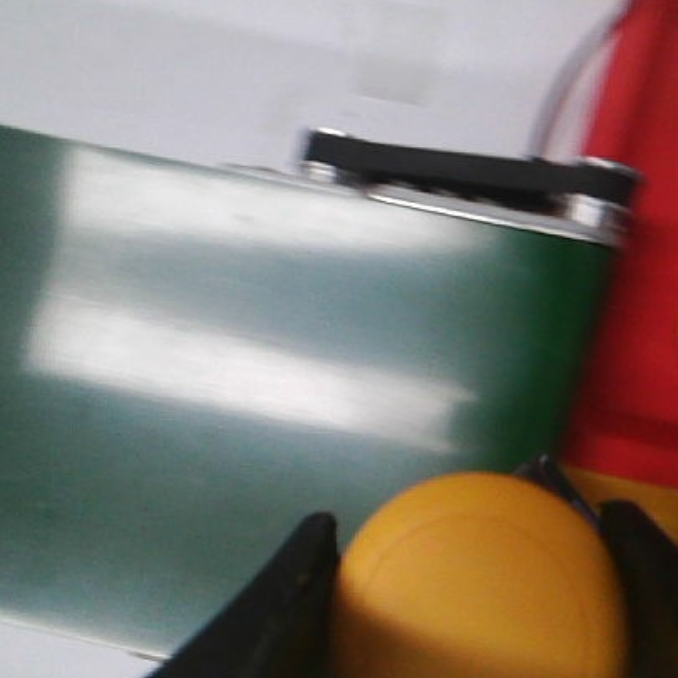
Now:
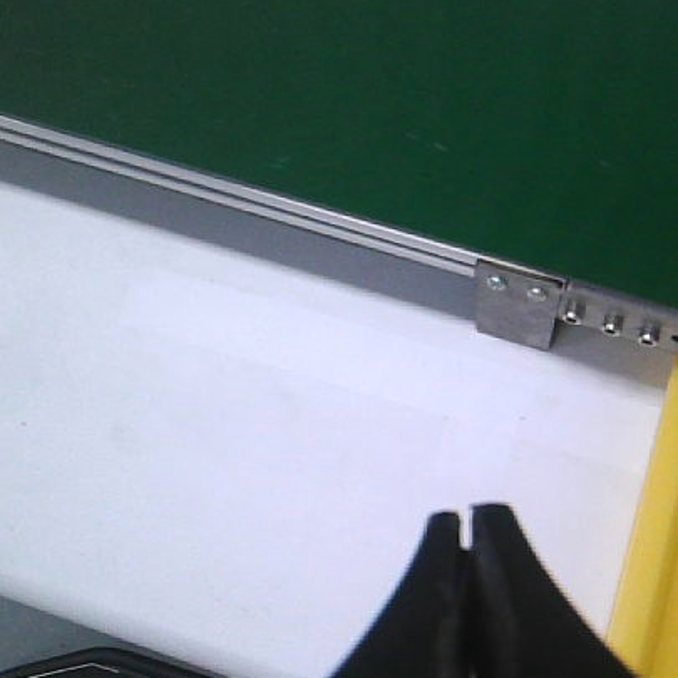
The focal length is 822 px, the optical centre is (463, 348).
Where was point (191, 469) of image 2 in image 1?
out of view
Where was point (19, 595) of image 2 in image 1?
out of view
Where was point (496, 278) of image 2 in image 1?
hidden
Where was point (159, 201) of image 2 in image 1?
out of view
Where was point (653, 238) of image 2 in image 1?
hidden
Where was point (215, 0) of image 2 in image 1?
out of view
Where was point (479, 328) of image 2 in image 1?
hidden
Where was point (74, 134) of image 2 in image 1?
out of view
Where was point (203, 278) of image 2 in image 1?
out of view
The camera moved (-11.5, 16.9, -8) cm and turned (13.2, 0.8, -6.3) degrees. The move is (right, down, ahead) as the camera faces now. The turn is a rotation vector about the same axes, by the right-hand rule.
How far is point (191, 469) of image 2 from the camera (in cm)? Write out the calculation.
Same point in image 1: out of view, so can't triangulate
Depth ≈ 34.7 cm
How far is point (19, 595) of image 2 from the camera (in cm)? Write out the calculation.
Same point in image 1: out of view, so can't triangulate
Depth ≈ 33.3 cm
